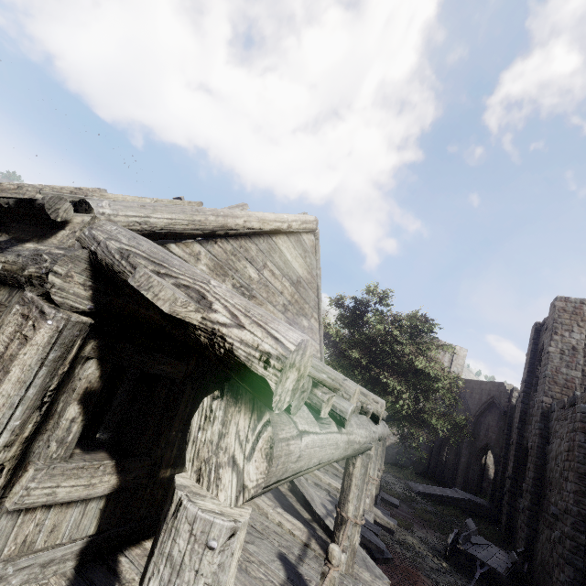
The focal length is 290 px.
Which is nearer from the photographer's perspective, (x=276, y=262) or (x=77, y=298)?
(x=77, y=298)

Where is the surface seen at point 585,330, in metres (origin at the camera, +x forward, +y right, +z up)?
(15.23, 15.21, -1.93)

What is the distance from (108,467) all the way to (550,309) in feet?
71.7

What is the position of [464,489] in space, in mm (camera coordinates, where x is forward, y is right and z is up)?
(24391, 14291, -16349)

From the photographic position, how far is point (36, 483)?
2463 mm

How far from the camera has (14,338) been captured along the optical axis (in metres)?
2.15

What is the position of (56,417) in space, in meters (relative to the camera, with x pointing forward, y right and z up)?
(2.67, -2.16, -1.13)

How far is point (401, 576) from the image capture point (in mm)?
9328

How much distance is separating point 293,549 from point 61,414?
163 inches

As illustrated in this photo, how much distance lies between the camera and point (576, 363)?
14852 millimetres

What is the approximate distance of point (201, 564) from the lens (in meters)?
1.26

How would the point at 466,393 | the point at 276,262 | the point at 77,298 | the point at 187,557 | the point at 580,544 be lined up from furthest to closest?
the point at 466,393 → the point at 580,544 → the point at 276,262 → the point at 77,298 → the point at 187,557

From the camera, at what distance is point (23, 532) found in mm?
2510

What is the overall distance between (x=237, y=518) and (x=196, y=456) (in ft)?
1.27

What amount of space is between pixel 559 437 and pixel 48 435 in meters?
17.7

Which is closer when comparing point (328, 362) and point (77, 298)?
point (77, 298)

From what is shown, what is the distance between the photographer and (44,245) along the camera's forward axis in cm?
278

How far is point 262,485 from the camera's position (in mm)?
1457

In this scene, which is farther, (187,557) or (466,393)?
(466,393)

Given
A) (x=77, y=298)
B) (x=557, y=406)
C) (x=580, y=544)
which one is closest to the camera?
(x=77, y=298)

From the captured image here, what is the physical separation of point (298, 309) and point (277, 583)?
16.3ft

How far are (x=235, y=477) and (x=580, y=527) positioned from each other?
13.7 metres

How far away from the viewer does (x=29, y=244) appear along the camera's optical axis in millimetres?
2855
